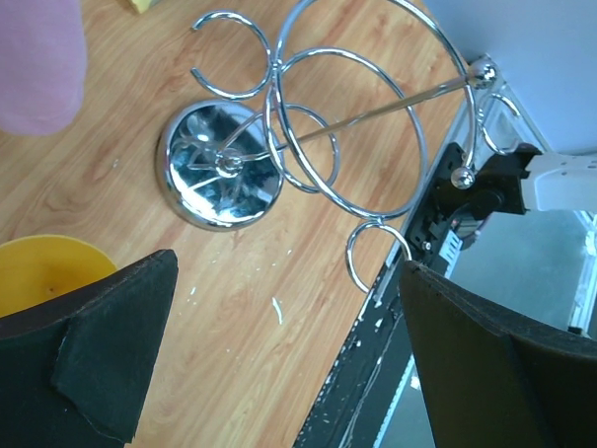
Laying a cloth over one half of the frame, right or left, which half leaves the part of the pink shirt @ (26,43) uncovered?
right
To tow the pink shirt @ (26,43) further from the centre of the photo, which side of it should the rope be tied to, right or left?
left
